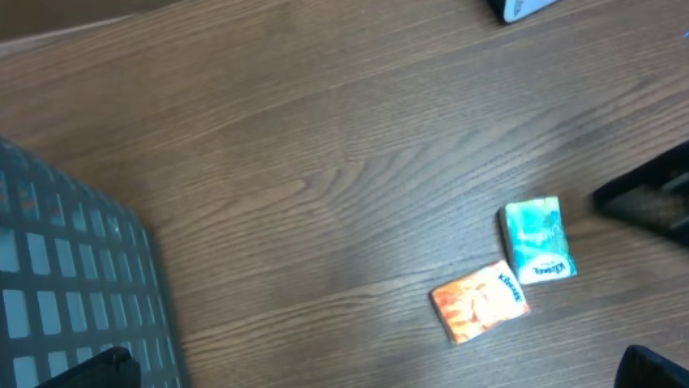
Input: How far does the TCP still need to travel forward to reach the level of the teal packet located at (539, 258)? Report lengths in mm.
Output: 253mm
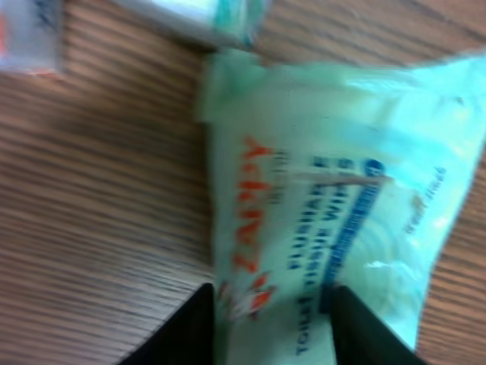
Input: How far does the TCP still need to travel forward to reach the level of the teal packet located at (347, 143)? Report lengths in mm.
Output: 15mm
